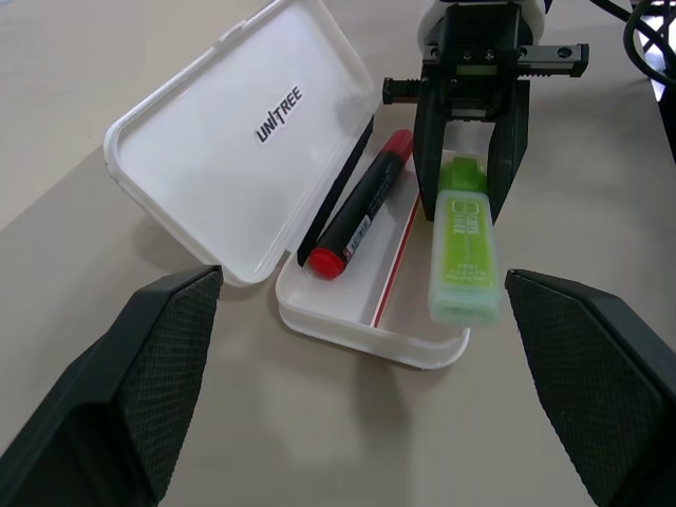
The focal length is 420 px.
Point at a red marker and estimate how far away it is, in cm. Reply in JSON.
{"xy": [360, 207], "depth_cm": 22.1}
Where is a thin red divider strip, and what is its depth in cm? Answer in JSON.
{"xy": [395, 264], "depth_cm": 21.0}
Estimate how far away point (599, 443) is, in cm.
6.8
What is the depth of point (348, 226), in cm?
21.1
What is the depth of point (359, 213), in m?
0.218
